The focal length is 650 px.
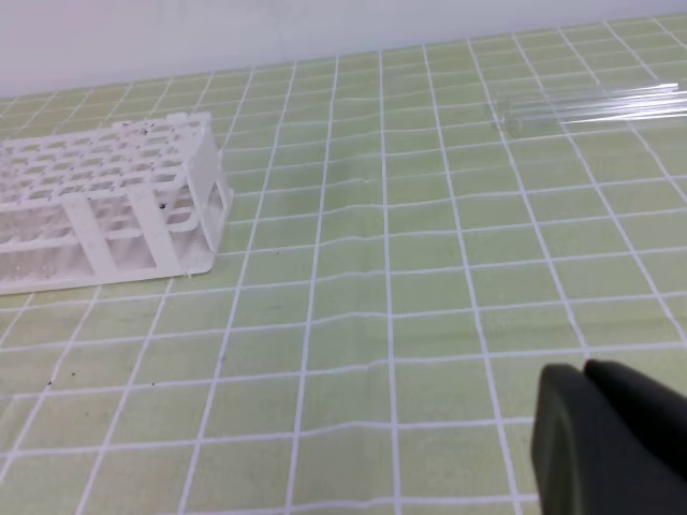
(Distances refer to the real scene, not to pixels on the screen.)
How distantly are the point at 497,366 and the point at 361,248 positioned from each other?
0.439 ft

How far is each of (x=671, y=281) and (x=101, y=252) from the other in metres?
0.34

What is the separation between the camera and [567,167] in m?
0.47

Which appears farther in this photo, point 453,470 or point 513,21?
point 513,21

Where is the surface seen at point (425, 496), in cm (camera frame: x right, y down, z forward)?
(3.9, 9.2, 27.4)

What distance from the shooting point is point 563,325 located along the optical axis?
1.125ft

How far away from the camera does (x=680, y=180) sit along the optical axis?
1.430 ft

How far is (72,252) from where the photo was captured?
42.2 centimetres

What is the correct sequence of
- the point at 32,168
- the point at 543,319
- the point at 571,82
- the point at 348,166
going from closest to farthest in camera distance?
the point at 543,319, the point at 32,168, the point at 348,166, the point at 571,82

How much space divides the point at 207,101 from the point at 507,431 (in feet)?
1.66

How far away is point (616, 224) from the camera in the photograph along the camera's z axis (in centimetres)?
40.7

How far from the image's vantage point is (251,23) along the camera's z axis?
2.418ft

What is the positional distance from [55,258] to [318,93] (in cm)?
32.9

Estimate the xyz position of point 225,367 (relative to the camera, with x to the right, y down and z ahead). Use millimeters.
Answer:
(-58, 50, 354)

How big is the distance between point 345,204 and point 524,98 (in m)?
0.21

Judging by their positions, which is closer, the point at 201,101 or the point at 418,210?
the point at 418,210

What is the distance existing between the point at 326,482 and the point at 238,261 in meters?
0.19

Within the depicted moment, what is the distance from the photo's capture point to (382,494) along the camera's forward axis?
0.28 metres

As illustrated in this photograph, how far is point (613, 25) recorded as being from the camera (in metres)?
0.69

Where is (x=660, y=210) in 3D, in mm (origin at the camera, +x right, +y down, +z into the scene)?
(205, -41, 412)

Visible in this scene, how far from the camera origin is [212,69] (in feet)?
2.51

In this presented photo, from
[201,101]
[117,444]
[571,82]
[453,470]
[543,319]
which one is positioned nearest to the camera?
[453,470]

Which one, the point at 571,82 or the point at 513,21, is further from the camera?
the point at 513,21
